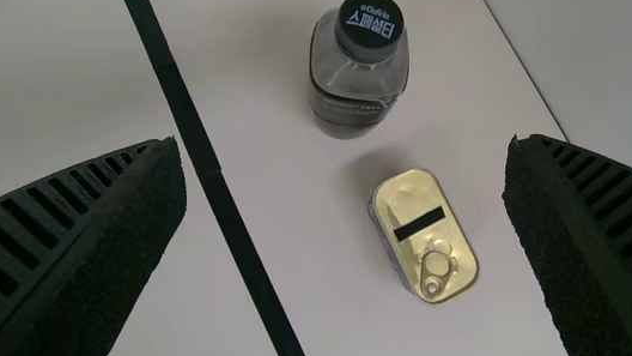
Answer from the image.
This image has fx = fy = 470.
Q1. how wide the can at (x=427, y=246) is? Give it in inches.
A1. I'd estimate 2.4 in.

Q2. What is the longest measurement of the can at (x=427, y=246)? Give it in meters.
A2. 0.099 m.

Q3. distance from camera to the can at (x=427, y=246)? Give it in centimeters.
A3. Around 36.0 cm.

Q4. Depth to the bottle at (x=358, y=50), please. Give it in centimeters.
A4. Somewhere near 27.1 cm.

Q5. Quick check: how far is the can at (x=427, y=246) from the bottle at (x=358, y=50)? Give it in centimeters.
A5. I get 17.0 cm.

